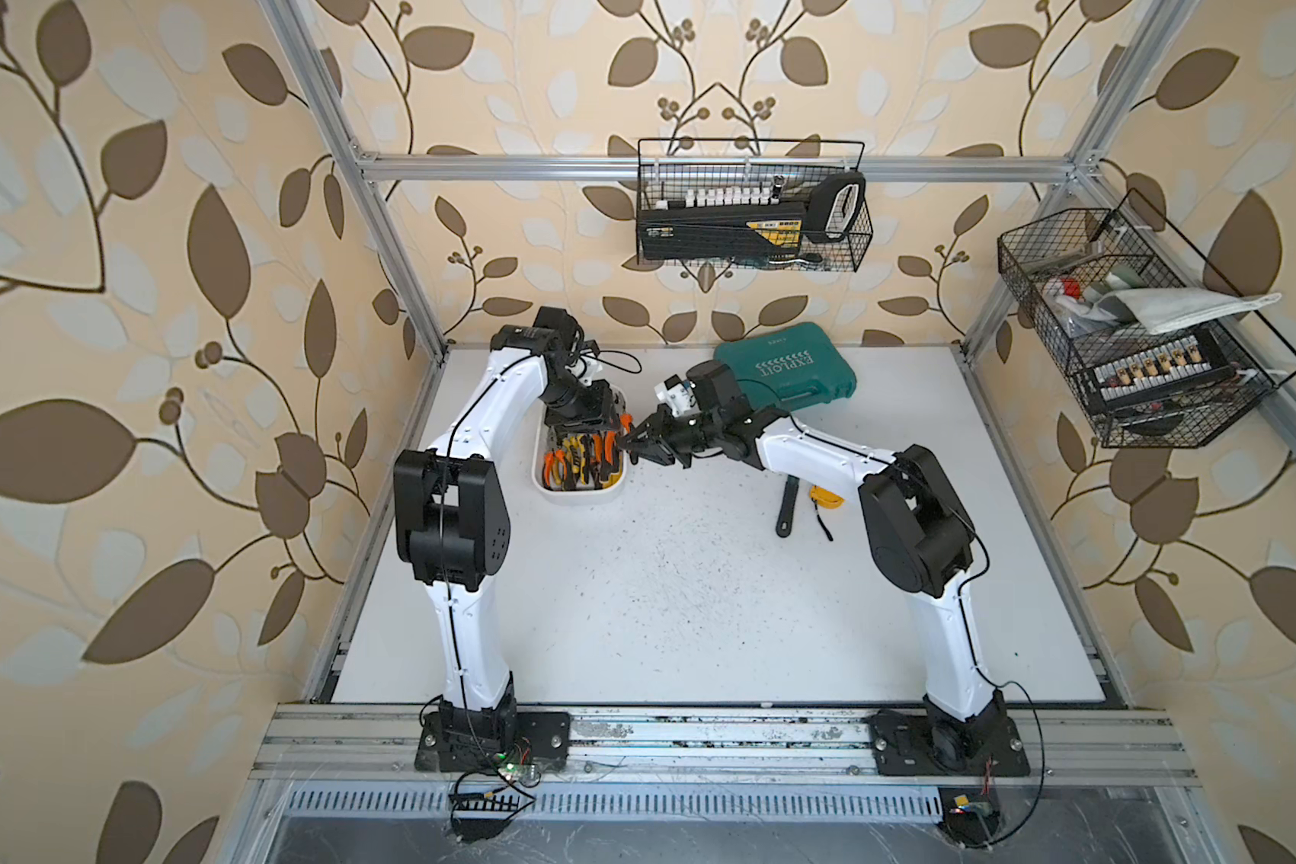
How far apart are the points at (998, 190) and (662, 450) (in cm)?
74.9
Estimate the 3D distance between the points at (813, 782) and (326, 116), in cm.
118.1
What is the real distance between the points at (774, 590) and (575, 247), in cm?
70.7
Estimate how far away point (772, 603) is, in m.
0.885
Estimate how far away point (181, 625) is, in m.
0.634
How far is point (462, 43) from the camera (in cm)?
81.4
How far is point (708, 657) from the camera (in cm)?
83.4
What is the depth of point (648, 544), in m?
0.947
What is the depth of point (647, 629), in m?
0.859
